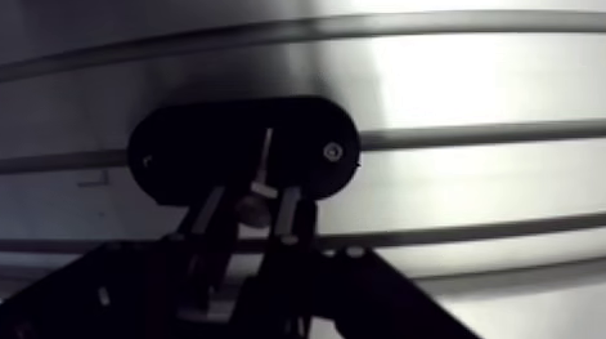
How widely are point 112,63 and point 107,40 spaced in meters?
0.011

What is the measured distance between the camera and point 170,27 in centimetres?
19.9

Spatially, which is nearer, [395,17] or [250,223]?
[250,223]

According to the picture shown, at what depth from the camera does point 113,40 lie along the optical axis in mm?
204

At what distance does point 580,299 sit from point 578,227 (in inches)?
1.55

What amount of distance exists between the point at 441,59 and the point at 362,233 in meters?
0.091

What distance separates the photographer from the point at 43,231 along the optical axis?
24.9 centimetres

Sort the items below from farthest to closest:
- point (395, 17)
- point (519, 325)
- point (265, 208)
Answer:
point (519, 325) > point (395, 17) > point (265, 208)

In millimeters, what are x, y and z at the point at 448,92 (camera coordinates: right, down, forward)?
(61, -33, 200)

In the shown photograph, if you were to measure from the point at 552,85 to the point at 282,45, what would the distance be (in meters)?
0.118

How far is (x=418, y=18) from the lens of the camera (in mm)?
194

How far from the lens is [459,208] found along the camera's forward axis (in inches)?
8.67

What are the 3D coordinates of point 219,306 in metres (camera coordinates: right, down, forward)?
(-0.045, 0.072, 0.252)

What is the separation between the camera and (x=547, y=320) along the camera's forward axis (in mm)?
229

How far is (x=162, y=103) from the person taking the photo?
214 millimetres

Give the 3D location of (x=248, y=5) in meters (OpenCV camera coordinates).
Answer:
(-0.023, -0.066, 0.193)

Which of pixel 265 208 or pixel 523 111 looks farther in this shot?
pixel 523 111

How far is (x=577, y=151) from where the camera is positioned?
20.4cm

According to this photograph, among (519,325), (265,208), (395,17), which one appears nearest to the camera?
(265,208)

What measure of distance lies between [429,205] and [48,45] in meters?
0.195

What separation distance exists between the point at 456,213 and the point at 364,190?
4.5 centimetres

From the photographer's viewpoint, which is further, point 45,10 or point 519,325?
point 519,325

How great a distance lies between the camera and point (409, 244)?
9.17 inches
